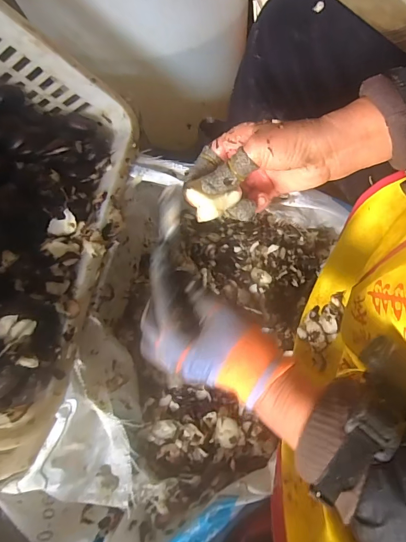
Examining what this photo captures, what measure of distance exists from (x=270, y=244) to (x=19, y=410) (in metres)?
0.416

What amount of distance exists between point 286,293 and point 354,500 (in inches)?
16.08

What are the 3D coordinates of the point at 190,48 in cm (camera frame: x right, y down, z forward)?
(-0.9, -38.9, 62.2)

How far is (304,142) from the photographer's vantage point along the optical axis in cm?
29.7

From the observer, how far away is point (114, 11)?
1.770 feet

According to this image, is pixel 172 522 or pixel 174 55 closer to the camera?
pixel 172 522

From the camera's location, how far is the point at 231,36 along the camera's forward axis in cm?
66.0

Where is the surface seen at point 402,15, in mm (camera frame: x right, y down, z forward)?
(387, -494, 600)

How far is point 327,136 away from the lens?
0.298 metres

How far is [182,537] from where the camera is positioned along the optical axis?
52.3 cm

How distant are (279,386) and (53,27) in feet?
2.095

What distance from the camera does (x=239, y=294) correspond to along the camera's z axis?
63.1 cm

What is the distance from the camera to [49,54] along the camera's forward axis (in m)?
0.476

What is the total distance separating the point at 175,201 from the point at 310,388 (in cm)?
19.3

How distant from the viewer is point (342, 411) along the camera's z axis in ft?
0.885

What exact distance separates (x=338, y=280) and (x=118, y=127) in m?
0.372

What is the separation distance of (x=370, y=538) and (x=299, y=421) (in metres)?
0.079

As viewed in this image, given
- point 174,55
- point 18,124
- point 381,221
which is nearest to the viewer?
point 381,221

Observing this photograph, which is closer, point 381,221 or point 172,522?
point 381,221

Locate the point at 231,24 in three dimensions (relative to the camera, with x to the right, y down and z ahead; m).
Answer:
(0.062, -0.455, 0.639)

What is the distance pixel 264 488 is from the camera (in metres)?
0.499

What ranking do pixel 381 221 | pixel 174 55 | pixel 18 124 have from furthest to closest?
pixel 174 55, pixel 18 124, pixel 381 221
